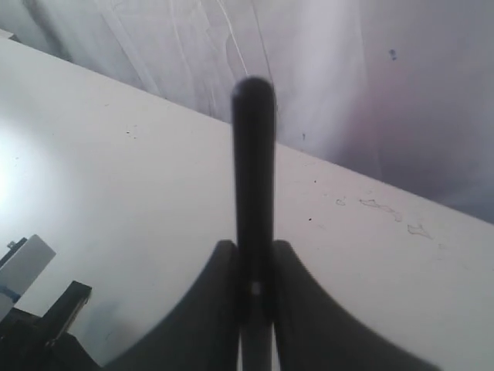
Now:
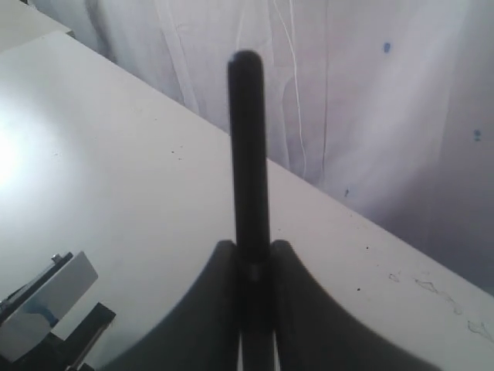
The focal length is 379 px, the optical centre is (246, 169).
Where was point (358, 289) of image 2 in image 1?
[310, 219]
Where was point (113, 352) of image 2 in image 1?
[98, 322]
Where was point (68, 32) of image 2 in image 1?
[10, 37]
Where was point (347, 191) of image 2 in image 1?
[304, 135]
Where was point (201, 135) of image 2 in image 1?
[154, 110]
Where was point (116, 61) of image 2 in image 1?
[68, 55]
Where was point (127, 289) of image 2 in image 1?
[104, 265]
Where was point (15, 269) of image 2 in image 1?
out of view
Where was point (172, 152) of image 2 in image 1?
[129, 132]
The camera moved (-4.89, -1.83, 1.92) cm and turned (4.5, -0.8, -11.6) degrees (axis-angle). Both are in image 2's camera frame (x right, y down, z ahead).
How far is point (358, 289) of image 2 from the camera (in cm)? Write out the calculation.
In image 1: (310, 219)
Lens distortion: small
With the camera's turn undone = (310, 219) rotated by (-4.5, 0.8, 11.6) degrees = (302, 262)
Shift in x = 302 − 358 = -56 px
Pixels from centre = 302 − 246 = 56 px
Depth = (focal length × move right − pixels from centre × move ahead) ÷ shift = (379 × (-4.89) − 56 × 1.92) ÷ (-56) = (-1853.31 − 107.52) ÷ (-56) = -1960.83 ÷ (-56) = 35.0 cm
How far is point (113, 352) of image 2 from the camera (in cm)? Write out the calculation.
In image 1: (98, 322)
Lens distortion: small
With the camera's turn undone = (98, 322) rotated by (-4.5, 0.8, 11.6) degrees = (68, 323)
Shift in x = 68 − 113 = -45 px
Pixels from centre = 68 − 246 = -178 px
Depth = (focal length × move right − pixels from centre × move ahead) ÷ shift = (379 × (-4.89) − (-178) × 1.92) ÷ (-45) = (-1853.31 − (-341.76)) ÷ (-45) = -1511.55 ÷ (-45) = 33.6 cm
